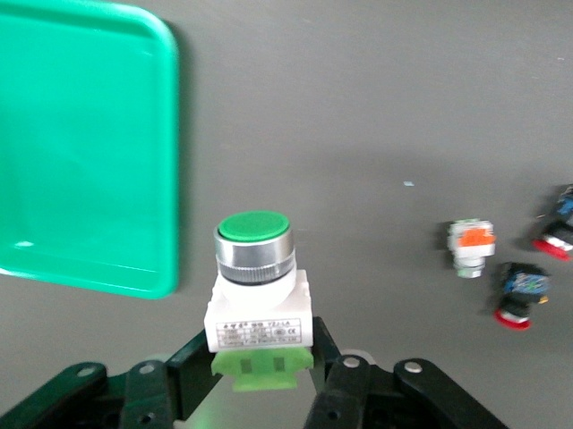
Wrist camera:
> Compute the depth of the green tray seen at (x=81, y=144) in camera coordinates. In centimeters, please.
39.9cm
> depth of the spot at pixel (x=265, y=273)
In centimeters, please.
11.3cm
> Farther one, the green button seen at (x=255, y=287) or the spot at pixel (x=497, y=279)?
the spot at pixel (x=497, y=279)
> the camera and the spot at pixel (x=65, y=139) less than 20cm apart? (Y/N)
N
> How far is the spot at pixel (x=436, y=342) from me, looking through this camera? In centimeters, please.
46.8cm
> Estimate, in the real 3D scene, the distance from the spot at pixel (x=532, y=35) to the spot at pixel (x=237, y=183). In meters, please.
0.323m
